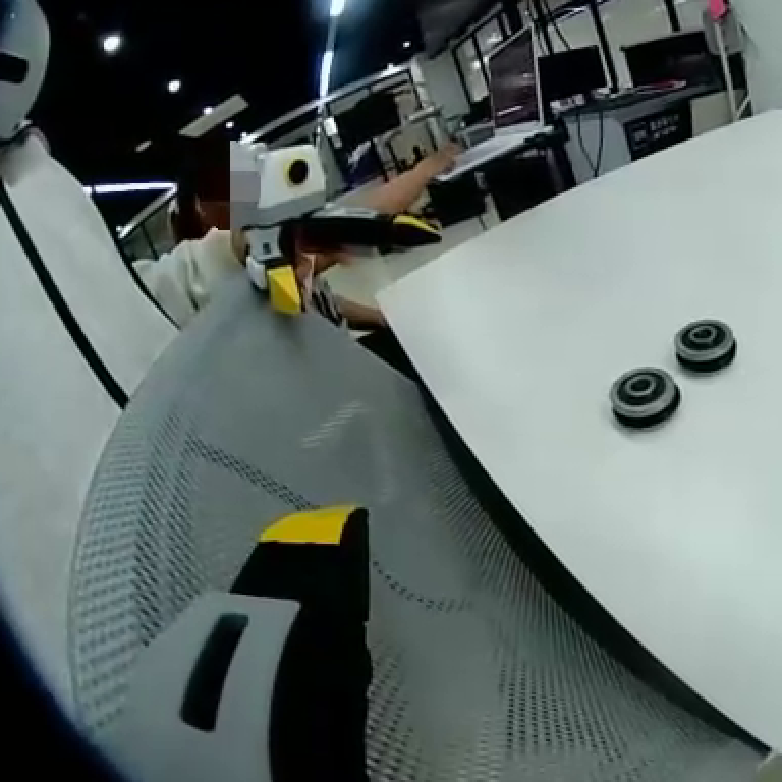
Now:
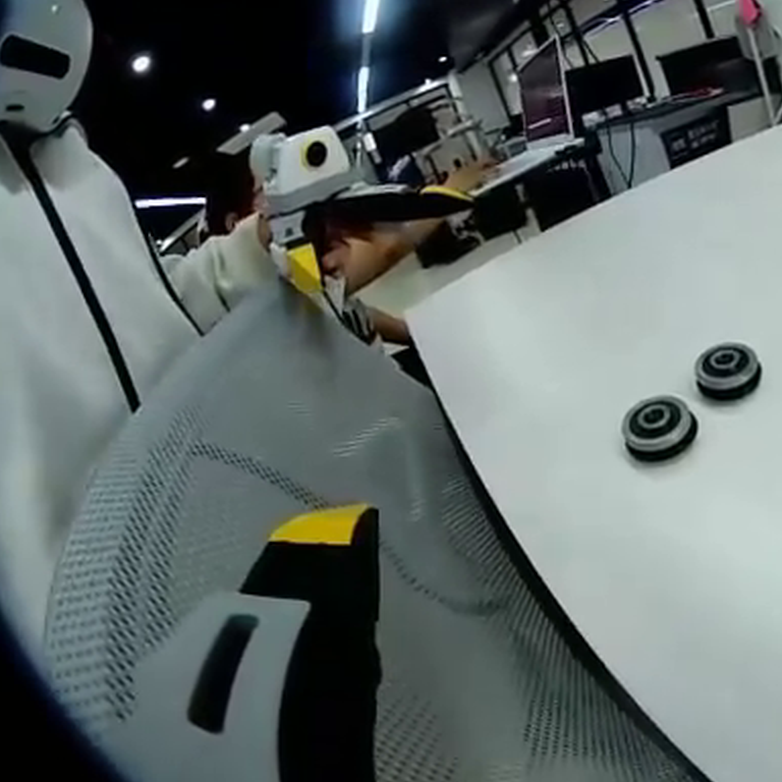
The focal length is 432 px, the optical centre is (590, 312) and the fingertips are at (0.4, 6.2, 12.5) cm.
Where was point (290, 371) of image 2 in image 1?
[265, 369]
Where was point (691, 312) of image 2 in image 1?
[660, 293]
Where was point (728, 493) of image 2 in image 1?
[712, 462]
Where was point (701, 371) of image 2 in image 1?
[680, 344]
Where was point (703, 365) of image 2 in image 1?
[682, 339]
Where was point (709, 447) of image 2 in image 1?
[691, 416]
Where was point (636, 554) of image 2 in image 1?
[629, 512]
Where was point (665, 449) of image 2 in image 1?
[650, 416]
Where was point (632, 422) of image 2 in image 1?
[619, 390]
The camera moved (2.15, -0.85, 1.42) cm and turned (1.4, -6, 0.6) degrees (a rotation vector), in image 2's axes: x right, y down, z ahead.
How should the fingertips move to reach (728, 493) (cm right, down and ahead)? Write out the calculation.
Same point in image 1: (712, 462)
Lens distortion: too large to triangulate
Estimated depth ≈ 20.4 cm
Right of the camera ≈ 7.2 cm
Down from the camera ≈ 9.5 cm
Offset = (right, down, depth) - fingertips = (7.2, 9.5, 20.4) - (0.4, 6.2, 12.5) = (6.8, 3.3, 7.9) cm
If I closed now, would that point be between the fingertips? no
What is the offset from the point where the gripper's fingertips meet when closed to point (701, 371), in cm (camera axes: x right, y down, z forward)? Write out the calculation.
Same point in image 1: (680, 344)
Lens distortion: small
With the camera's turn undone = (680, 344) rotated by (-1.4, 6, -0.6) degrees = (729, 354)
Shift in x = 729 - 701 = 28 px
Pixels from centre = 729 - 590 = 139 px
Depth = (focal length * move right - pixels from centre * move ahead) / shift = (432 * 2.15 - 139 * 1.42) / 28 = (928.8 - 197.38) / 28 = 731.42 / 28 = 26.1 cm
Right of the camera ≈ 6.9 cm
Down from the camera ≈ 3.7 cm
Offset = (right, down, depth) - fingertips = (6.9, 3.7, 26.1) - (0.4, 6.2, 12.5) = (6.5, -2.5, 13.6) cm
If I closed now, would that point be between the fingertips? no
